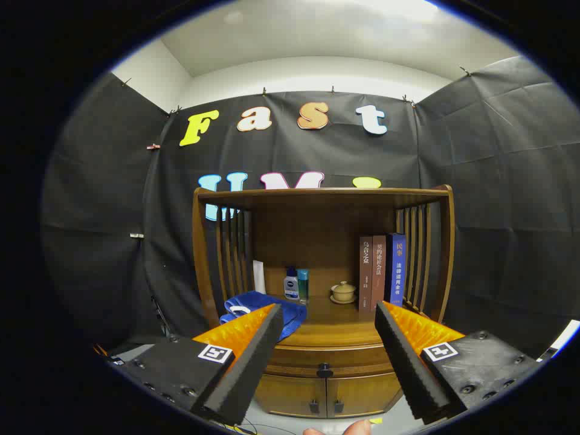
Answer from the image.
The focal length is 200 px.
<question>Range to the blue cloth located at x=291, y=315? (Unit: inches)</question>
<answer>roughly 16.8 in</answer>
<question>Would you say the dark knob located at x=324, y=367 is behind the countertop located at x=334, y=329, depth-wise, from the camera's view?</question>
<answer>no</answer>
<question>Is the saucer located at x=342, y=302 less than 40 in away from where the picture was taken?</question>
<answer>yes</answer>
<question>I'm wondering how far the countertop located at x=334, y=329 is from the small wooden cabinet located at x=325, y=254. (Unit: inches)</question>
<answer>roughly 12.2 in</answer>
<question>Length of the straight line joining the dark knob located at x=324, y=367 and the blue cloth located at x=291, y=315? (Unit: inches)</question>
<answer>roughly 6.6 in</answer>
<question>Need depth of the small wooden cabinet located at x=325, y=254 from the camera. (Unit: inches)</question>
<answer>roughly 26.1 in</answer>
<question>Estimate the camera's range to the spot at x=336, y=296. (Unit: inches)</question>
<answer>roughly 22.3 in</answer>
<question>how about the spot at x=467, y=196, is it farther than 20 in from the camera</question>
<answer>yes</answer>
